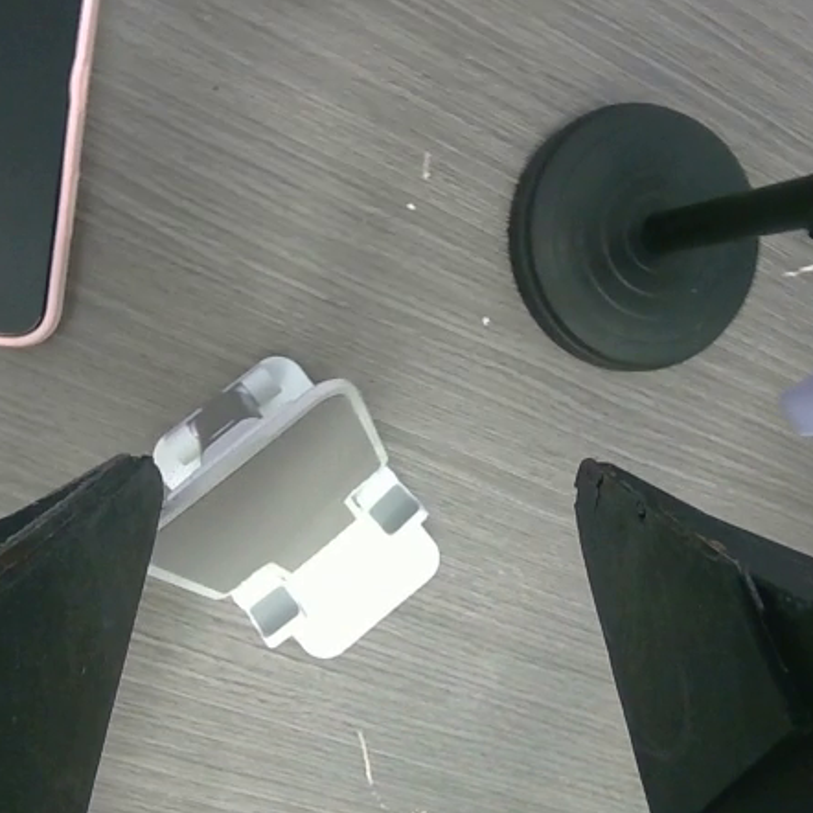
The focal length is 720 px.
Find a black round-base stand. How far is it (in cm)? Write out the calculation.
Pixel: (624, 304)
Endpoints: (613, 105), (650, 367)
Size in the image = √((650 − 613)² + (367 − 105)²) = 265 px
Actual size ≈ 10.8 cm
Distance = focal length × actual size ÷ size in the image = 720 × 10.8 ÷ 265 = 29.3 cm
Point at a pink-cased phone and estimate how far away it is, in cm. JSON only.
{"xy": [83, 50], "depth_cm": 25.0}
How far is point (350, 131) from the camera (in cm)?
28.3
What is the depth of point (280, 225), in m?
0.279
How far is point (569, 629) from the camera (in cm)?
31.3
